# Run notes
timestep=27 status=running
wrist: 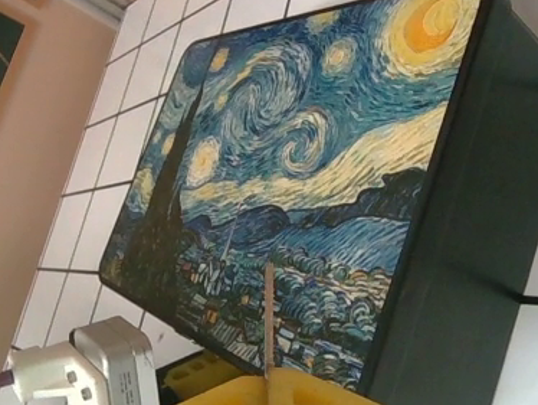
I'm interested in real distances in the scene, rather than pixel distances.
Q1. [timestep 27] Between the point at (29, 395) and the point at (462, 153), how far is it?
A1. Close to 0.220 metres.

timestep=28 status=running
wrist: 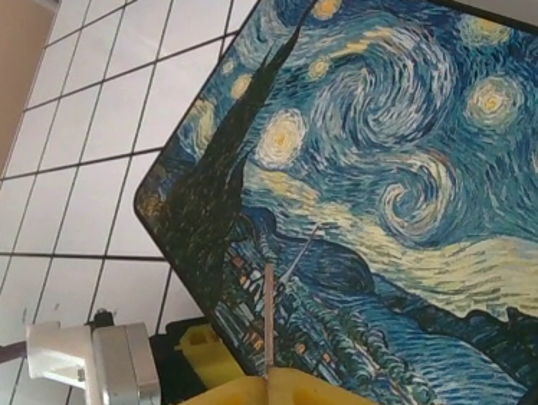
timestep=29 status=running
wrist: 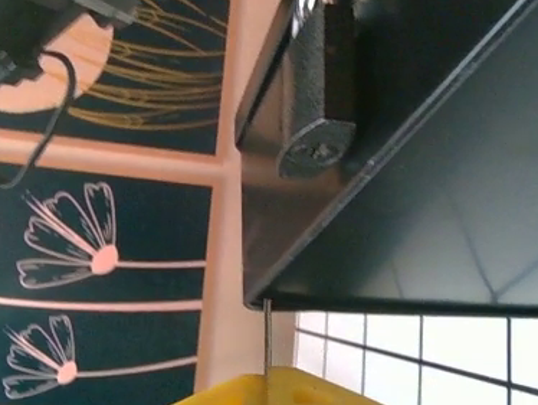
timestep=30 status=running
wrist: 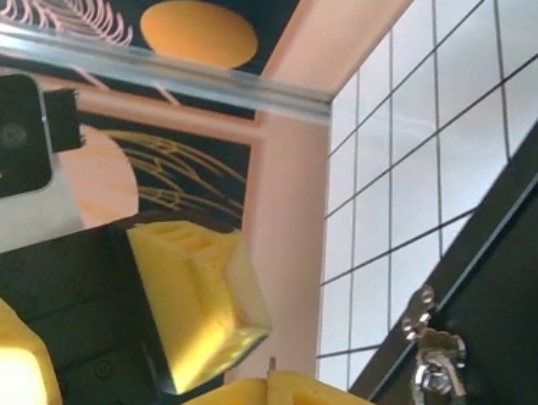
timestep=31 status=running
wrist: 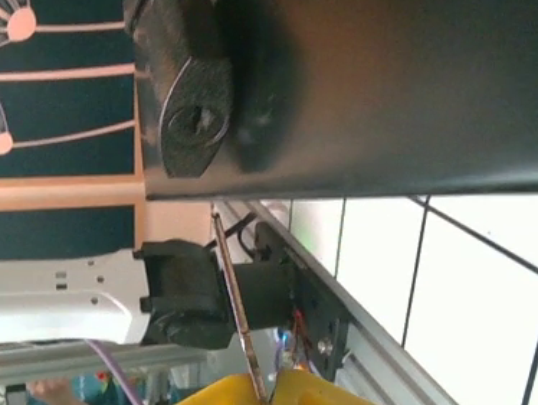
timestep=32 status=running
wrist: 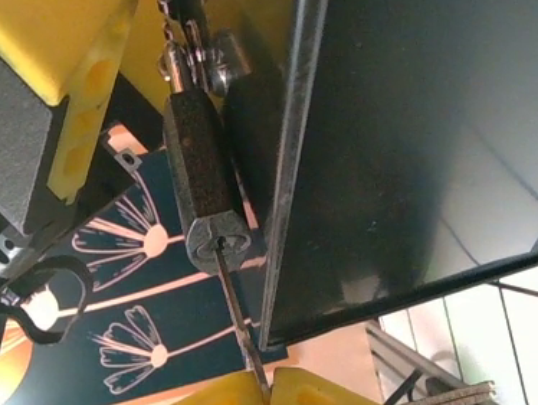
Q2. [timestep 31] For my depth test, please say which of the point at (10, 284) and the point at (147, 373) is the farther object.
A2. That's the point at (147, 373).

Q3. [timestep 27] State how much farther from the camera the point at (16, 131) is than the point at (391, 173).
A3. The point at (16, 131) is farther by 0.569 metres.

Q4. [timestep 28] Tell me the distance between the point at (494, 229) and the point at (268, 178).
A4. roughly 0.113 metres

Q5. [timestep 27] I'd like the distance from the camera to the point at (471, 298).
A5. The point at (471, 298) sits about 0.224 metres away.

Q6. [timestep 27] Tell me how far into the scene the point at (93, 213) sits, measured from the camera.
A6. About 0.652 metres.

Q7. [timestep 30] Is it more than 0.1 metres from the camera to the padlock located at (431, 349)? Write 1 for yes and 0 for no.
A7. 1

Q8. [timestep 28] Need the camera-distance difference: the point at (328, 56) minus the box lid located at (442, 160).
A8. Roughly 0.059 metres farther from the camera.

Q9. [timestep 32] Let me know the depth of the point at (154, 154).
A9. Roughly 0.732 metres.

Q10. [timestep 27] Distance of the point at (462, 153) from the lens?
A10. The camera is 0.209 metres from the point at (462, 153).

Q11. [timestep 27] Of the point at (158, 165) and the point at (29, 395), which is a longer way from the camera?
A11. The point at (158, 165), by depth.

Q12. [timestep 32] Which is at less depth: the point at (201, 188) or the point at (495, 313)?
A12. That would be the point at (201, 188).

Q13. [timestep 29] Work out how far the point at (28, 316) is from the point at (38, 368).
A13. Looks like 0.066 metres.

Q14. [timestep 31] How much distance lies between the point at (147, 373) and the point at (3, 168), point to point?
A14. My estimate is 0.332 metres.

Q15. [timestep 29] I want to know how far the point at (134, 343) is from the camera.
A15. The camera is 0.738 metres from the point at (134, 343).

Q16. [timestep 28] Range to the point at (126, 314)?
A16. Somewhere near 0.459 metres.

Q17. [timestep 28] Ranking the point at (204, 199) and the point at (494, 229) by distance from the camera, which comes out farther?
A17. Looks like the point at (204, 199).

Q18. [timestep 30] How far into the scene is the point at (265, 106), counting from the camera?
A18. The point at (265, 106) sits about 0.958 metres away.

